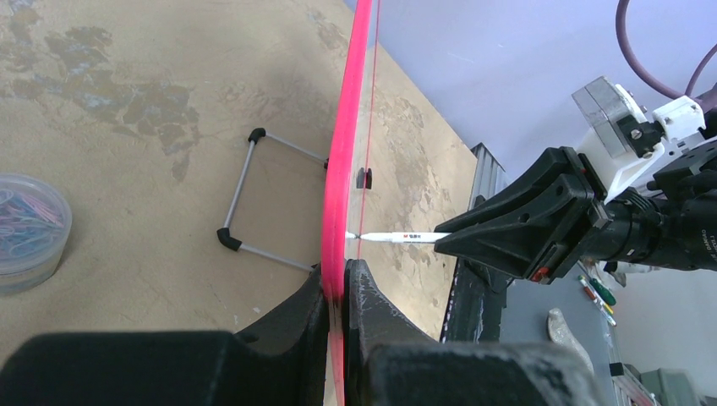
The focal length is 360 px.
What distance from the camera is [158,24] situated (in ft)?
1.310

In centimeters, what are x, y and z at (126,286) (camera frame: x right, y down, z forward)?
(-18.0, 6.0, 27.2)

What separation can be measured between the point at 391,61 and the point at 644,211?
61.0 cm

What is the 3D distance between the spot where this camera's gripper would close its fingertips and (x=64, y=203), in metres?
0.196

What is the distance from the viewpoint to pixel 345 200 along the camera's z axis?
9.5cm

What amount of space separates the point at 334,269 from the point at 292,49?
519 mm

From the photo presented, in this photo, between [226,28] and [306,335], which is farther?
[226,28]

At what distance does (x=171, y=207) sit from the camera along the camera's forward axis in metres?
0.322

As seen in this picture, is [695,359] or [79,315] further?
[695,359]

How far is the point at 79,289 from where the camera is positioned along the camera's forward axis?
25.3 cm

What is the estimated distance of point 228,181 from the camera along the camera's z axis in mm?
373

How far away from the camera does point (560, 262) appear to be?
11.23 inches

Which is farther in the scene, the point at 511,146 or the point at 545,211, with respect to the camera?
the point at 511,146

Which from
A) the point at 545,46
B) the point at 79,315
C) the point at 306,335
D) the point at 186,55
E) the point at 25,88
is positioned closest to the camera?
the point at 306,335

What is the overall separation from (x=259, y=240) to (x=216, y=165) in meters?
0.089

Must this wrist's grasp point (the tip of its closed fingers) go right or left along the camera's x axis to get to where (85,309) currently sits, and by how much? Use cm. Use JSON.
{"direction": "left", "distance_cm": 18.6}

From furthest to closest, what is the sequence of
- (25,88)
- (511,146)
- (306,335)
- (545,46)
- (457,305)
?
1. (511,146)
2. (545,46)
3. (457,305)
4. (25,88)
5. (306,335)

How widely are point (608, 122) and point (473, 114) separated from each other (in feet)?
2.127

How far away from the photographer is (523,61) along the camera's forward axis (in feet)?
2.457

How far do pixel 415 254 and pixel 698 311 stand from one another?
939 mm

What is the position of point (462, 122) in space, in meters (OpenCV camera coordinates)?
(0.236, -0.202, 0.871)

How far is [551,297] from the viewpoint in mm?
774

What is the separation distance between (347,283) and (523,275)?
241mm

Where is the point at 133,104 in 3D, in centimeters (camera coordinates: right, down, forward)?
(-21.8, -9.6, 33.9)

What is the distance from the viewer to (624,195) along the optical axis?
10.87 inches

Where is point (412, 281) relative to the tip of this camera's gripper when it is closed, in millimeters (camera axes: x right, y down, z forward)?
(74, 78, 353)

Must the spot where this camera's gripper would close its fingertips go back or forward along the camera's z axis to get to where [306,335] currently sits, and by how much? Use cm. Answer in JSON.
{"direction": "back", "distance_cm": 7.2}
